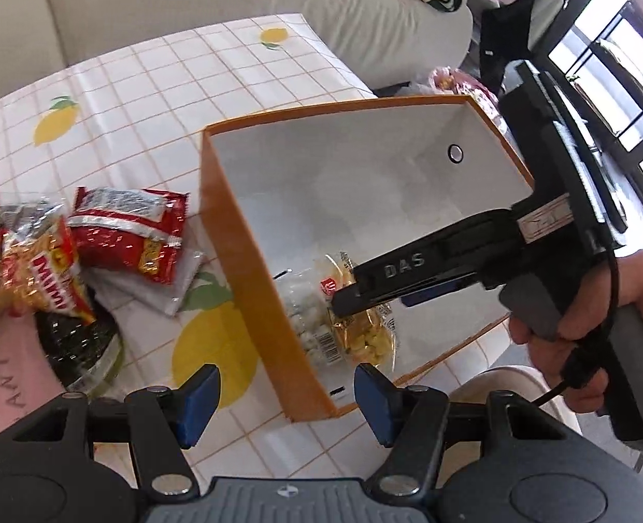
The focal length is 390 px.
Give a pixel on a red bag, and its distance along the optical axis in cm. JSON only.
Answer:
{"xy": [129, 232], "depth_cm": 28.6}

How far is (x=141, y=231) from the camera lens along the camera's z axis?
0.292 metres

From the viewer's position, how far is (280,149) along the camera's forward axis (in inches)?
12.65

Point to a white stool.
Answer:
(513, 385)

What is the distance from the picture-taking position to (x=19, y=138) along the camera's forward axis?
1.069 ft

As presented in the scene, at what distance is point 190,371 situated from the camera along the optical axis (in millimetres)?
290

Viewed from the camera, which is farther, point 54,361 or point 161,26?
point 161,26

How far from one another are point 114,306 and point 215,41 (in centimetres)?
39.5

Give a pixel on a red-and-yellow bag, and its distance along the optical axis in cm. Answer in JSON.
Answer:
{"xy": [42, 275], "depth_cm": 22.4}

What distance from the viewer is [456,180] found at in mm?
438

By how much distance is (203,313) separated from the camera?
12.33 inches

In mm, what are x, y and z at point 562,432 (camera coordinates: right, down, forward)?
(57, 38, 71)

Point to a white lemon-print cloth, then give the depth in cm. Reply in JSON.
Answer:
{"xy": [202, 69], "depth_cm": 43.8}

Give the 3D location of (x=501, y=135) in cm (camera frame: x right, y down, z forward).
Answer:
(19.1, -13.3, 36.1)

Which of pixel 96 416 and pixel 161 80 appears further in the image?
pixel 161 80

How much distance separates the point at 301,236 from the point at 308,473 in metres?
0.216

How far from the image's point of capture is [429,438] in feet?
0.245

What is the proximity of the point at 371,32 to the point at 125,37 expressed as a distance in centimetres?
51.4

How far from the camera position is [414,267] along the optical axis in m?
0.181

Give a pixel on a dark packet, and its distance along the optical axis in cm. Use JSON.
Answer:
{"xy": [77, 343], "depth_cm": 24.2}

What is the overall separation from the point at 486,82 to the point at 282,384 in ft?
4.321
